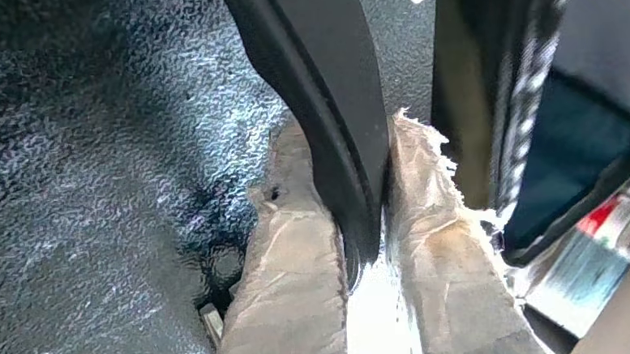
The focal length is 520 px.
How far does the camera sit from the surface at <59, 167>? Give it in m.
0.127

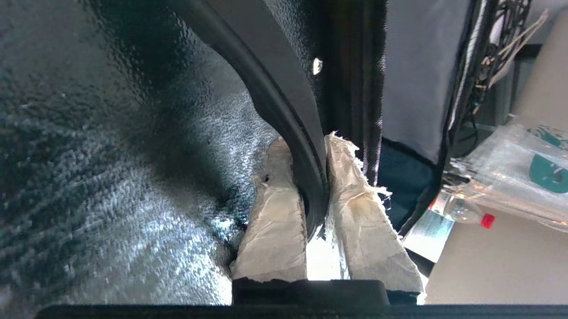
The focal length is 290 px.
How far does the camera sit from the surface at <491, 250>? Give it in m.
0.607

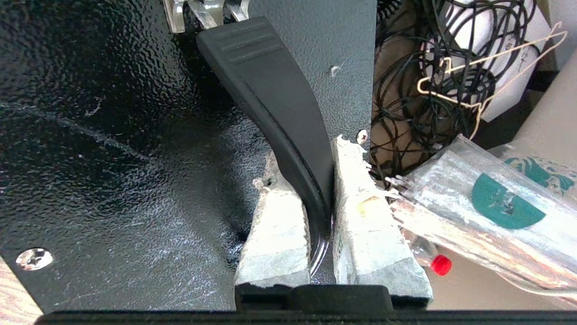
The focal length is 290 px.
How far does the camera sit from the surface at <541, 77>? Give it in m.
0.751

